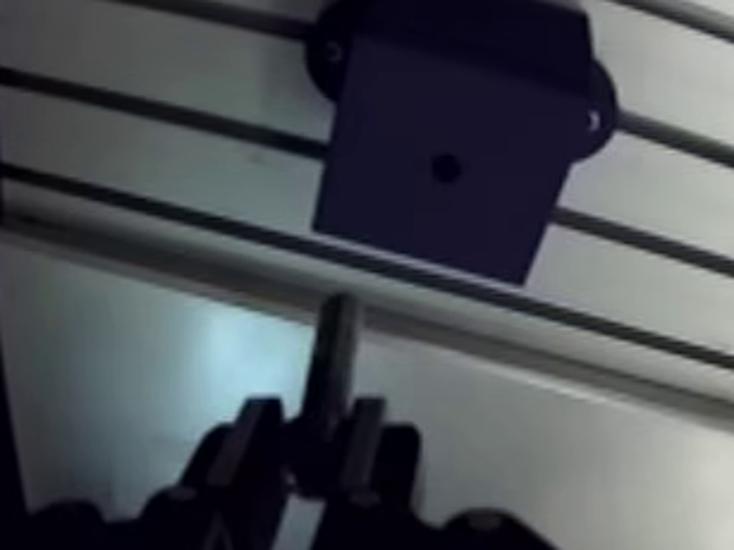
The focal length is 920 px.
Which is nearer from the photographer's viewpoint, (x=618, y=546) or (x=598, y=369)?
(x=598, y=369)

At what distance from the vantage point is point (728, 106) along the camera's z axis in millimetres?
326

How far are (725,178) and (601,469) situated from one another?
0.171 metres

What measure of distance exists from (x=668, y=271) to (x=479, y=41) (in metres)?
0.154

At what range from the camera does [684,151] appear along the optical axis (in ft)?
1.122

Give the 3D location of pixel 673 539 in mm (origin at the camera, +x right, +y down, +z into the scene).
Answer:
(166, 144, 467)

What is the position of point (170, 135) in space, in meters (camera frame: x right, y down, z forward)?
(-0.083, -0.059, 0.380)

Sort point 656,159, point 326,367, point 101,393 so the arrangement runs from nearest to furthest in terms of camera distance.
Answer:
point 326,367 → point 656,159 → point 101,393

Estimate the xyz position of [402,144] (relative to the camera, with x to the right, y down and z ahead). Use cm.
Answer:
(1.1, -4.0, 28.3)

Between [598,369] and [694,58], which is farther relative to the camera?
[598,369]

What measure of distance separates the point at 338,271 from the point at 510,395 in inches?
3.91

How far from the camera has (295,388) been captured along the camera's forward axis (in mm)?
440

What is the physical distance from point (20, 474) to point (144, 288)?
0.201 meters

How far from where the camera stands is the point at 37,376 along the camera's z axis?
1.539 ft

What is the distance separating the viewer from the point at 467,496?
47.3 centimetres

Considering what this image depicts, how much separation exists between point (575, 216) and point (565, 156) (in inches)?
4.07

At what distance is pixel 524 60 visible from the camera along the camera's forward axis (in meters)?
0.274

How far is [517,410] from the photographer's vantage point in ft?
1.405

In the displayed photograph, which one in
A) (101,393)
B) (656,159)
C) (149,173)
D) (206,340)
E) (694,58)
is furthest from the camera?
(101,393)

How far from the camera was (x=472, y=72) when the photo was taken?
26.5 cm

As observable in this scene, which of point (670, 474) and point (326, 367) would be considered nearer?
point (326, 367)

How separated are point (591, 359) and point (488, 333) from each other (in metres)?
0.050

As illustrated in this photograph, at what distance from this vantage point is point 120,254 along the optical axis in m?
0.416
